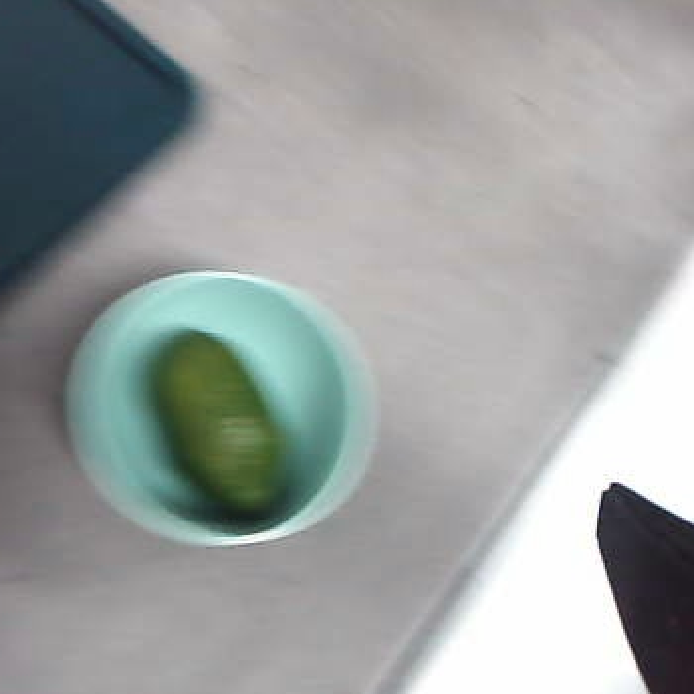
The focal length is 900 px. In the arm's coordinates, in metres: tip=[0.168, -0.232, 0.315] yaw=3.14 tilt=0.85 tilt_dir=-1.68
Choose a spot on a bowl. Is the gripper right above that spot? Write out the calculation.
Bowl: at (324, 417)
Where the gripper would land: (191, 687)
Gap right in the picture ≈ 0.055 m
Gap up in the picture ≈ 0.109 m
Picture right, in the arm's axes = (cos(yaw), sin(yaw)) = (cos(3.14), sin(3.14)) = (-1.000, 0.002)
Picture up, in the arm's axes = (-sin(yaw), cos(yaw)) = (-0.002, -1.000)
Move = gap right · picture right + gap up · picture up = 0.055 · (-1.000, 0.002) + 0.109 · (-0.002, -1.000) = (-0.055, -0.109) m
Goal = tip + move = (0.168, -0.232) + (-0.055, -0.109) = (0.113, -0.341) m
Length of the move = √((-0.055)² + (-0.109)²) = 0.122 m
Lined up (within 0.02 m)? 0.122 ≥ 0.02, so no
